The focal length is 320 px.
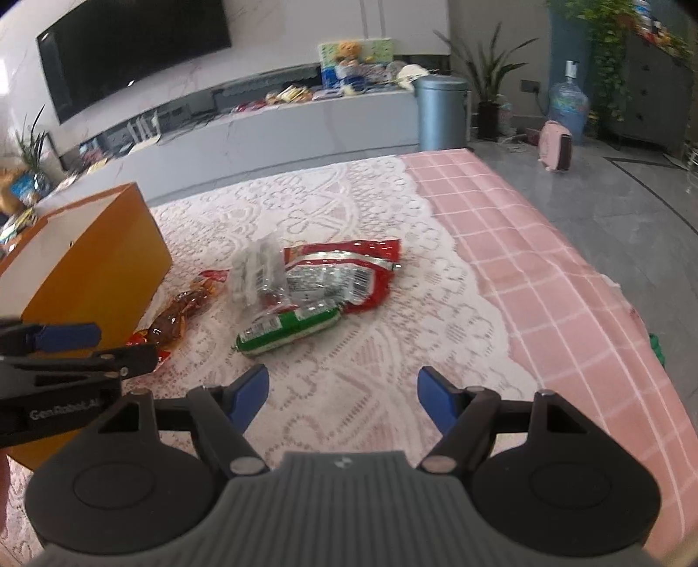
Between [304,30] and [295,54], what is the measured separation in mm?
153

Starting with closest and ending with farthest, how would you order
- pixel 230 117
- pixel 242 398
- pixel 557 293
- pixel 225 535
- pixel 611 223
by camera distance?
1. pixel 225 535
2. pixel 242 398
3. pixel 557 293
4. pixel 611 223
5. pixel 230 117

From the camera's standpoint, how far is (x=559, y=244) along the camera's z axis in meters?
0.31

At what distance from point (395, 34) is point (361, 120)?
0.60 metres

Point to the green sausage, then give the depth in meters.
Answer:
(288,329), 0.245 meters

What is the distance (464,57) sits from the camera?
143.7cm

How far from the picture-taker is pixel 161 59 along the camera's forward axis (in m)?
1.17

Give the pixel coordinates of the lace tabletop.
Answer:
(349, 210)

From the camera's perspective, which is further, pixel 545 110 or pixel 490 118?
pixel 545 110

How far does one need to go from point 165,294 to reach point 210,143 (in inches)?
56.64

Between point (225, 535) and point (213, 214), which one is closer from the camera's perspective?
point (225, 535)

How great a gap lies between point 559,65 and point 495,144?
0.94 metres

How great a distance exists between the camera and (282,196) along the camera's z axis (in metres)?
0.45

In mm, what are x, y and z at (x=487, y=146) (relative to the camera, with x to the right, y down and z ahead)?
(784, -809, 1545)

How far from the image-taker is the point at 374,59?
1.43m

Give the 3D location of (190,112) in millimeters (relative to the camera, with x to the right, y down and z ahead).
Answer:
(-886, -1045, 1518)

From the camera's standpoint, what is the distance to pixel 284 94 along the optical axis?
1456mm

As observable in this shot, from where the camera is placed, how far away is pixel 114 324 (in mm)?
261

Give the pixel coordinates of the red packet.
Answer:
(345, 273)

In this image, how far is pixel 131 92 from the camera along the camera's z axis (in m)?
1.31
